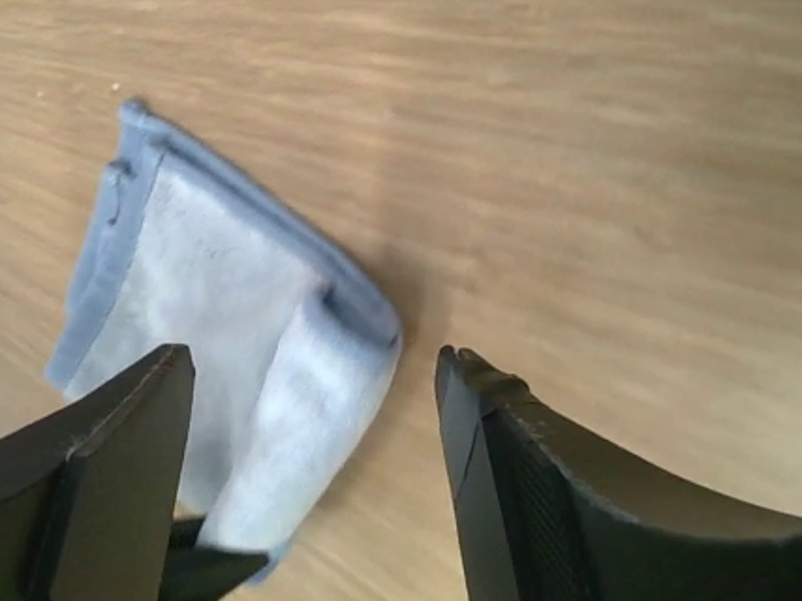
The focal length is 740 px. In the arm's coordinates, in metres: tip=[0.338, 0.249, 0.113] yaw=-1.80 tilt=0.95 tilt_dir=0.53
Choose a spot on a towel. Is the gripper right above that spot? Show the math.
Towel: at (196, 260)
Spot straight below the gripper: (550, 277)
Offset right in the picture ≈ -0.166 m
Offset up in the picture ≈ -0.021 m, ignoring height (the point only appears above the landing spot because of the viewpoint)
Picture right, in the arm's axes = (cos(yaw), sin(yaw)) = (cos(-1.80), sin(-1.80)) = (-0.227, -0.974)
Picture up, in the arm's axes = (-sin(yaw), cos(yaw)) = (0.974, -0.227)
Move = offset right × picture right + offset up × picture up = -0.166 × (-0.227, -0.974) + (-0.021) × (0.974, -0.227) = (0.017, 0.166) m
Goal = tip + move = (0.338, 0.249) + (0.017, 0.166) = (0.355, 0.415) m
Distance to move = √(0.017² + 0.166²) = 0.167 m
Lined up (within 0.02 m)? 0.167 ≥ 0.02, so no
